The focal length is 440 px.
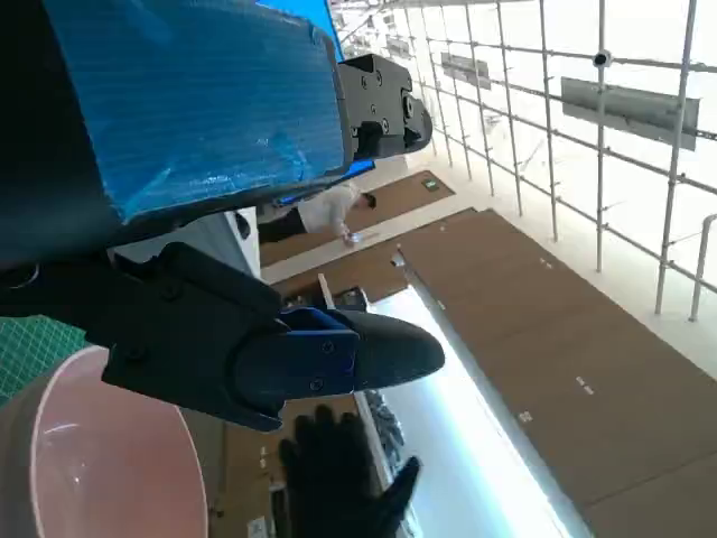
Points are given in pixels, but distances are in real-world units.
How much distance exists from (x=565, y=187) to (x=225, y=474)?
3183 mm

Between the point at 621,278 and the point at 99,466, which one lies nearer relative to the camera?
the point at 99,466

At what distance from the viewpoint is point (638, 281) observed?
9.562 feet

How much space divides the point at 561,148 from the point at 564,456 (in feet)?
7.70

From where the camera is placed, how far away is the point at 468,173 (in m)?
4.83

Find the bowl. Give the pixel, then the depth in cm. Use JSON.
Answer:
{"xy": [101, 448], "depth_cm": 32.5}

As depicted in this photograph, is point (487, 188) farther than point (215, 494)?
Yes

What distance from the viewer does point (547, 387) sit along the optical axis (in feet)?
7.82

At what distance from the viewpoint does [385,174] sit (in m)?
5.34

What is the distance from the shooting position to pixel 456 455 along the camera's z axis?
233.5 centimetres

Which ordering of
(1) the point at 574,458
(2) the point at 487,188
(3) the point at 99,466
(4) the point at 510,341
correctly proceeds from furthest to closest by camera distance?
(2) the point at 487,188, (4) the point at 510,341, (1) the point at 574,458, (3) the point at 99,466

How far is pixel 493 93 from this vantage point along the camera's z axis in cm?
395.9

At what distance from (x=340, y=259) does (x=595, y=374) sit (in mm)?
2336

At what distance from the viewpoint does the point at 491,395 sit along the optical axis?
2.45 m

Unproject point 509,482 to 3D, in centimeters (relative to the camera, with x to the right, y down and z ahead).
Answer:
(74.8, 103.6, 214.5)

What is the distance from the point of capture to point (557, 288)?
295.9 cm

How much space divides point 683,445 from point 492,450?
0.85m

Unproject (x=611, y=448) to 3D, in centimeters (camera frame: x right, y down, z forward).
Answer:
(118.5, 82.5, 202.8)
